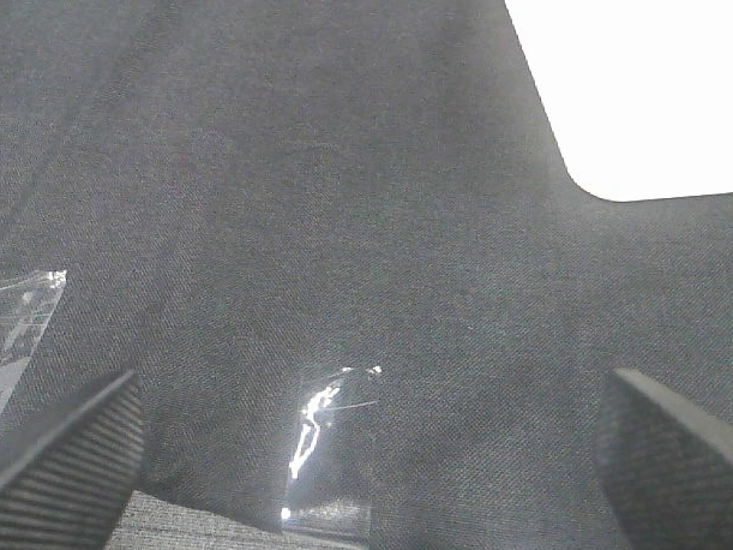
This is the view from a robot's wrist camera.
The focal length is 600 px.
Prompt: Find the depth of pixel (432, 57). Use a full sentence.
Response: From where the picture was taken, pixel (432, 57) is about 19.6 inches away.

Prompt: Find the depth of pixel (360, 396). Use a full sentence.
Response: From where the picture was taken, pixel (360, 396) is about 13.5 inches away.

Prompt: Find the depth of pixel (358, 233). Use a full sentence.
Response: From where the picture was taken, pixel (358, 233) is about 15.9 inches away.

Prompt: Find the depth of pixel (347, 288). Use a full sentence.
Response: From where the picture was taken, pixel (347, 288) is about 15.0 inches away.

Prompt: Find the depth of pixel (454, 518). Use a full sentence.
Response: From where the picture was taken, pixel (454, 518) is about 12.2 inches away.

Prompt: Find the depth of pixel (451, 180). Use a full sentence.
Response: From where the picture was taken, pixel (451, 180) is about 16.8 inches away.

